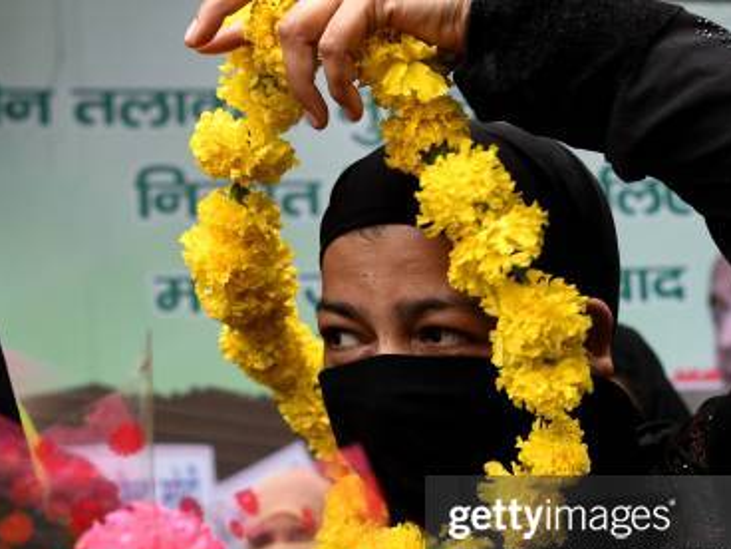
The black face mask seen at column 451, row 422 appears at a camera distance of 5.2 ft.
